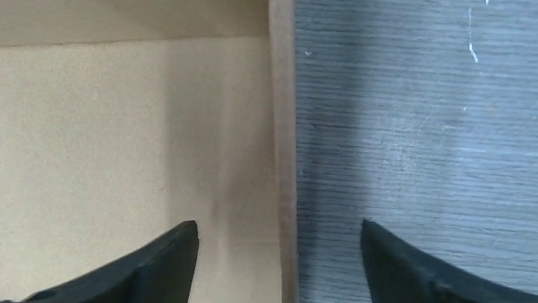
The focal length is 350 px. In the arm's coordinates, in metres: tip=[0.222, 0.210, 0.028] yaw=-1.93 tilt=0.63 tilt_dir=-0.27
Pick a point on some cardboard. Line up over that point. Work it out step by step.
Cardboard: pixel (148, 80)
Spot straight below the gripper: (279, 214)
Error right in the picture ≈ -0.056 m
Error up in the picture ≈ 0.061 m
Picture right, in the arm's axes = (cos(yaw), sin(yaw)) = (cos(-1.93), sin(-1.93)) = (-0.352, -0.936)
Picture up, in the arm's axes = (-sin(yaw), cos(yaw)) = (0.936, -0.352)
Move = error right × picture right + error up × picture up = -0.056 × (-0.352, -0.936) + 0.061 × (0.936, -0.352) = (0.077, 0.031) m
Target = tip + move = (0.222, 0.210) + (0.077, 0.031) = (0.299, 0.241) m
Distance to move = √(0.077² + 0.031²) = 0.083 m
Lined up already (within 0.02 m)? 0.083 ≥ 0.02, so no
